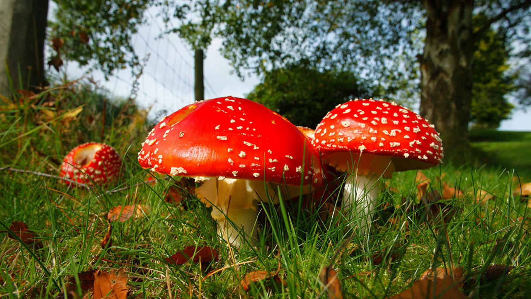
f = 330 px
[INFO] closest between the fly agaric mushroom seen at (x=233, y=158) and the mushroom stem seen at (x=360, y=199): The fly agaric mushroom
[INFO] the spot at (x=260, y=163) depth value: 21.2 cm
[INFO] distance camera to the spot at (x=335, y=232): 23.6 cm
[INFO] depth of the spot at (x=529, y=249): 22.6 cm
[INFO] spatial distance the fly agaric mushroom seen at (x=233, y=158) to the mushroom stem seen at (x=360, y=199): 12.0 cm
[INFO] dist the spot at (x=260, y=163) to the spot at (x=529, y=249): 19.3 cm
